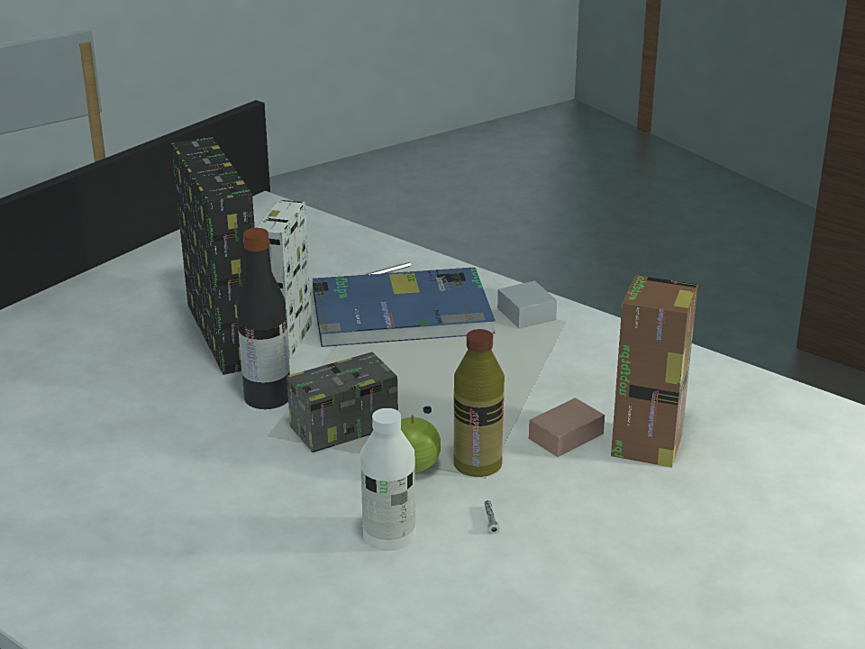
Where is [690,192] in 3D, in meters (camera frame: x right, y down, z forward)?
(0.836, -0.428, 4.489)

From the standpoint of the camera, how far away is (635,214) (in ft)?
14.259

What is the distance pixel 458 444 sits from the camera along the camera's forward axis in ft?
5.271

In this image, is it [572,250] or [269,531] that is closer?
[269,531]

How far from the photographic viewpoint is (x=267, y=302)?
1675 millimetres

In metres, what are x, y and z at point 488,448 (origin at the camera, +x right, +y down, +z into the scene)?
(0.065, 0.143, 1.597)

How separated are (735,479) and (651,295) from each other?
0.242 meters

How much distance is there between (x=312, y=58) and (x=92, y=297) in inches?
104.14

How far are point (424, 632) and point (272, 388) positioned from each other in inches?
17.91

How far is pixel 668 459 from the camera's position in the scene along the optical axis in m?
1.626

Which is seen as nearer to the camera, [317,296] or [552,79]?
[317,296]

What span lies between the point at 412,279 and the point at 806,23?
2627mm

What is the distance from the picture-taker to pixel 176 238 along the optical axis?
7.124 feet

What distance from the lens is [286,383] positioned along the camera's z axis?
174.5cm

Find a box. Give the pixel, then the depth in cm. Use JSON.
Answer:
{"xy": [653, 370], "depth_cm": 157.6}

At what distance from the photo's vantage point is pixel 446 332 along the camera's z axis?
6.212 feet

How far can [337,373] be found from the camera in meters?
1.674

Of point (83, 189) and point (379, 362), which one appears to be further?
point (83, 189)
